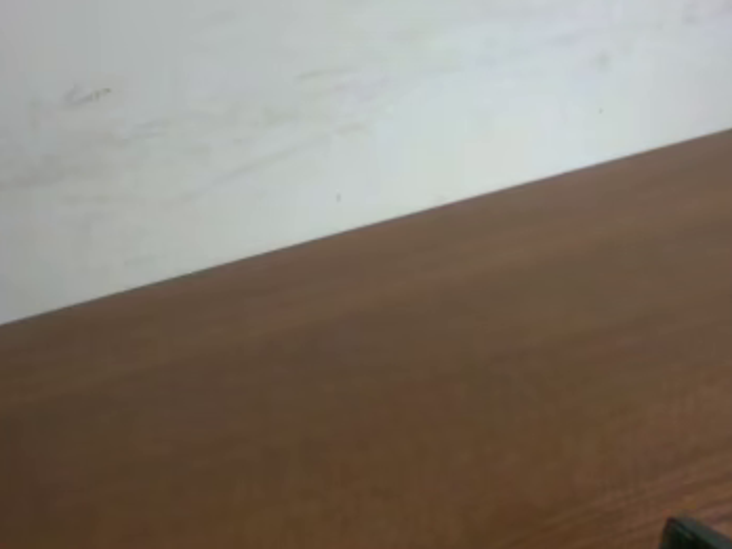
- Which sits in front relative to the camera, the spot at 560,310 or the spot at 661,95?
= spot at 560,310
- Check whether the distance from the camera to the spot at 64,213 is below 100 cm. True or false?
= true
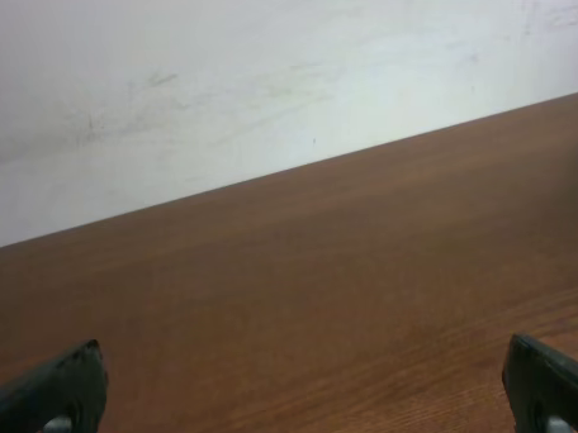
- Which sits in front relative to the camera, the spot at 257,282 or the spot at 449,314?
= spot at 449,314
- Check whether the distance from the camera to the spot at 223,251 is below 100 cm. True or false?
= true
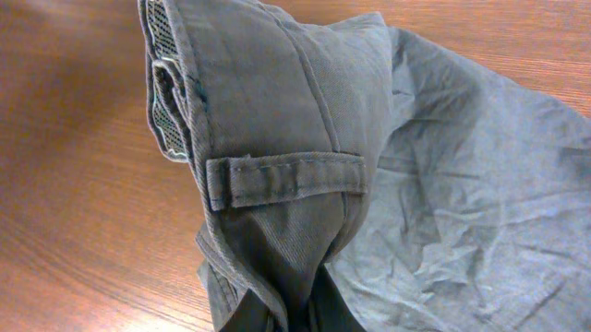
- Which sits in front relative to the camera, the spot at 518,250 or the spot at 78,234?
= spot at 518,250
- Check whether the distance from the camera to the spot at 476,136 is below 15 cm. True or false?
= false
